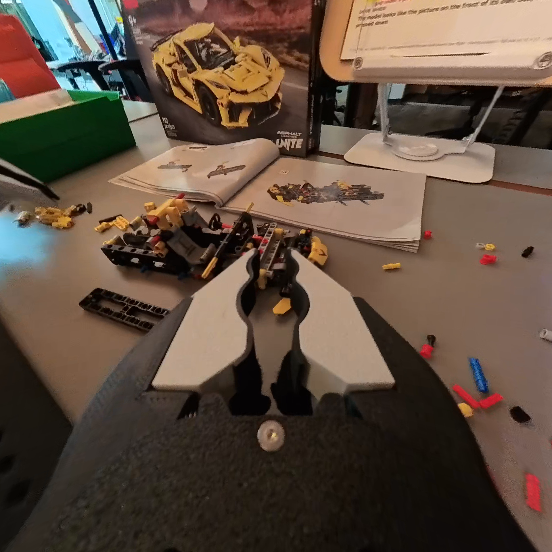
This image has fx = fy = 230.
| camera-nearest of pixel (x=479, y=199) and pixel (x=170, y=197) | pixel (x=479, y=199) |
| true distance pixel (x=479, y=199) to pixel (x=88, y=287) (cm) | 49.5 |
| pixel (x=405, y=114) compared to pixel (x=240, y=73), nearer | pixel (x=240, y=73) |
